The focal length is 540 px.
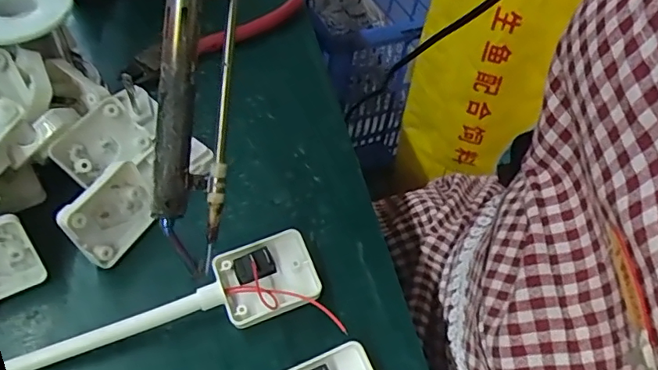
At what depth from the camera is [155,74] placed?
0.380 meters

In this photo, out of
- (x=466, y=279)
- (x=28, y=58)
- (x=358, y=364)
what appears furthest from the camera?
(x=466, y=279)

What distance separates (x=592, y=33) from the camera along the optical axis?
8.37 inches

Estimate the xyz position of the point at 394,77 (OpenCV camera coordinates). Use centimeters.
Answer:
(12.7, -20.9, 106.0)

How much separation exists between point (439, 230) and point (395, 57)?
618 mm

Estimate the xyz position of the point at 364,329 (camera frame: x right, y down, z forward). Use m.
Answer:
(0.018, 0.072, 0.271)

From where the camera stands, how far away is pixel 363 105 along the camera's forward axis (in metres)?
1.085

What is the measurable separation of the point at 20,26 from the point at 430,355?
1.081 ft

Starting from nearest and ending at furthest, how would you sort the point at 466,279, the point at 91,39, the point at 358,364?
1. the point at 358,364
2. the point at 466,279
3. the point at 91,39

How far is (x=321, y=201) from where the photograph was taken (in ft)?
1.058

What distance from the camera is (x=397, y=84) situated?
1087mm

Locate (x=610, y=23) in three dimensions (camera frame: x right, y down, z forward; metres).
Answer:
(0.104, -0.059, 0.200)

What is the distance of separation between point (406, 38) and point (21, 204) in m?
0.802

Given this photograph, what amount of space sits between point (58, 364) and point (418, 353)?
169 mm

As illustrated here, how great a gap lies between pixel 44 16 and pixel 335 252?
219mm

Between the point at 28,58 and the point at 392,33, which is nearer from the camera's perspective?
the point at 28,58

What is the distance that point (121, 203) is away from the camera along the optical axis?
0.974 ft

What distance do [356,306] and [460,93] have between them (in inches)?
21.86

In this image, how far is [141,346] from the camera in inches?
10.27

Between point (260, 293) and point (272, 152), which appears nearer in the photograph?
point (260, 293)

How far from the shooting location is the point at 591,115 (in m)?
0.212

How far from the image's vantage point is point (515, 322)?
25.9cm

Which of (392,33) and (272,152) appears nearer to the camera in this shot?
(272,152)
